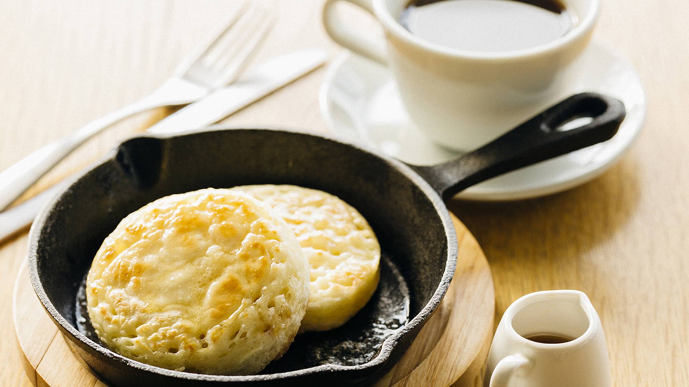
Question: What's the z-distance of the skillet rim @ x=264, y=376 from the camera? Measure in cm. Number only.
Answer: 34.9

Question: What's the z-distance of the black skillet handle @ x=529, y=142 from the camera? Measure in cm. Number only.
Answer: 45.7

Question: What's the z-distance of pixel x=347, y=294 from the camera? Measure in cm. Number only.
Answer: 41.3

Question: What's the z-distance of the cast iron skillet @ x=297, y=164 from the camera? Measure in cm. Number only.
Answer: 46.8

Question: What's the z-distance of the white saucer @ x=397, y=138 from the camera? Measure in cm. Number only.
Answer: 54.3

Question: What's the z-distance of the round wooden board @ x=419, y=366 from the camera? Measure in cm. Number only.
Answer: 40.2

